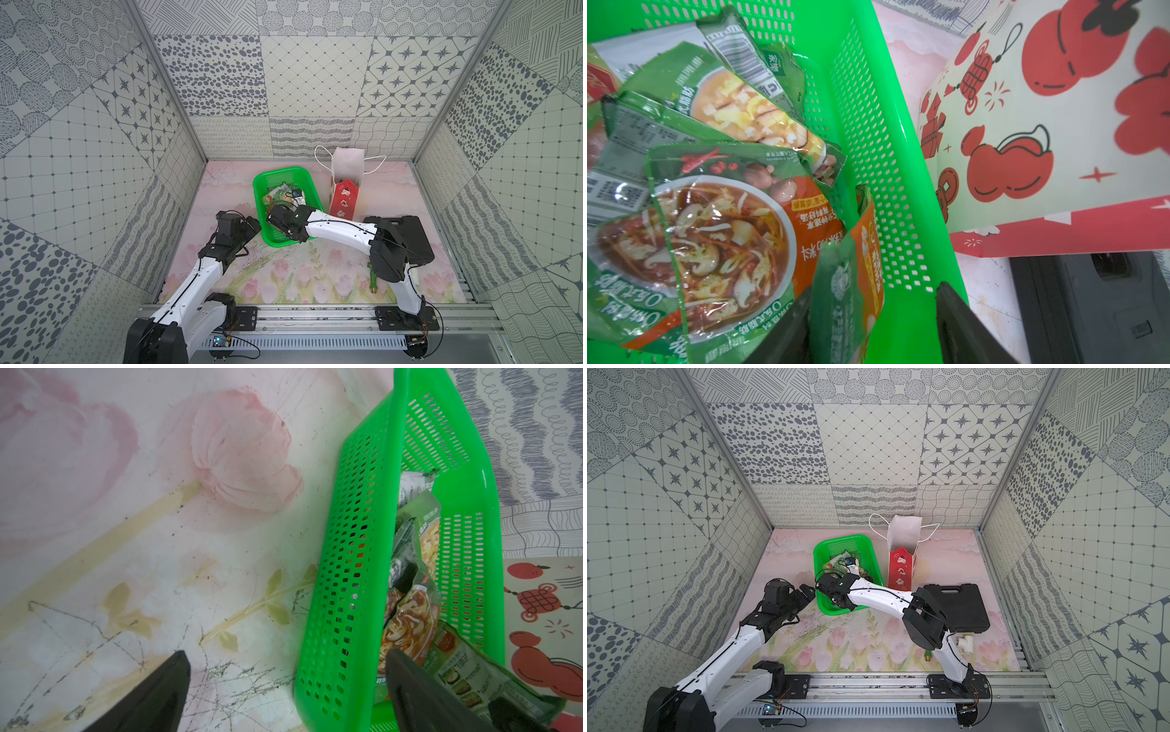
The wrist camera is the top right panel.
The lateral offset of the bag near 1028,126 from the gripper fingertips is 4in to the right.
The camera is separated from the bag near 1028,126 by 5in.
